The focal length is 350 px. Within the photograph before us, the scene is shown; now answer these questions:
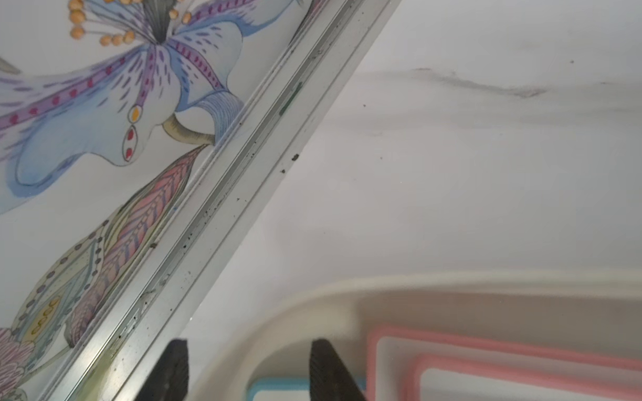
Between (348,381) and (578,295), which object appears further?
(578,295)

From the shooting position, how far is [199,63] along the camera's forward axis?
5.89 inches

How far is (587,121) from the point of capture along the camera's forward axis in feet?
0.526

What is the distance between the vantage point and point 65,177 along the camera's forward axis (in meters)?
0.118

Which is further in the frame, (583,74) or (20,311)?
(583,74)

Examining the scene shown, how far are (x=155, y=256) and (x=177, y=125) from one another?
0.271 ft

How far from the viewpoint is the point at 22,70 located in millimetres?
82

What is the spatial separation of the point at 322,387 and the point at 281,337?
6.5 centimetres

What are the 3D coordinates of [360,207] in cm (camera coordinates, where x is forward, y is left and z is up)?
(15.6, -1.5, -0.2)

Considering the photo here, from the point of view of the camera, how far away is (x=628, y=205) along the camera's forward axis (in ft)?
0.513

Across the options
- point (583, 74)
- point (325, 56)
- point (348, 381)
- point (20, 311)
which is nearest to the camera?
point (348, 381)

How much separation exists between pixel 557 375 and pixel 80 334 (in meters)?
0.228

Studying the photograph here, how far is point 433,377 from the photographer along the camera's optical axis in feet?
0.485

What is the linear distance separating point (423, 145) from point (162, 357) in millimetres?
125

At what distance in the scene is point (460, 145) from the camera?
0.159 meters

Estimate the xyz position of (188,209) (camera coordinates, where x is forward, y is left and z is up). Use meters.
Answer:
(0.206, 0.082, -0.005)

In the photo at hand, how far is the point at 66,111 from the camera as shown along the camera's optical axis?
0.334ft

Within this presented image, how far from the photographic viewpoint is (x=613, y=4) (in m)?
0.167

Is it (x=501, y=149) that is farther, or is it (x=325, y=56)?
(x=325, y=56)

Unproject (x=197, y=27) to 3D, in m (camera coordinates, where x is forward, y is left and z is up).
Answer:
(0.134, 0.051, 0.068)

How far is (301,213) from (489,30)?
0.111 m

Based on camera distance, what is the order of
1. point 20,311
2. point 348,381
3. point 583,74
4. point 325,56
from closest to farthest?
1. point 348,381
2. point 20,311
3. point 583,74
4. point 325,56

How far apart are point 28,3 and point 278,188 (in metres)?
0.108
